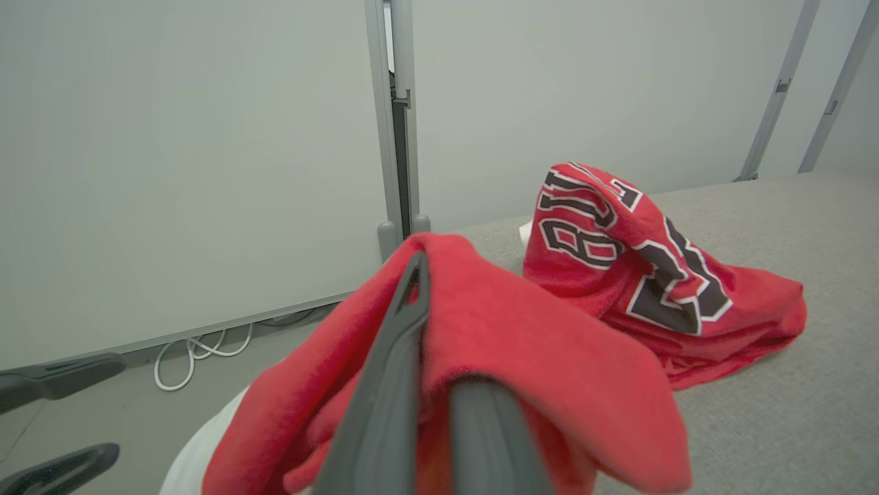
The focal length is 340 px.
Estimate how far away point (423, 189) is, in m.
0.72
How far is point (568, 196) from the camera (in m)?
0.20
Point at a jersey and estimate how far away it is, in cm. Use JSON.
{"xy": [617, 240], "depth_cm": 20.2}
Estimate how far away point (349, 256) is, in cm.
73.4
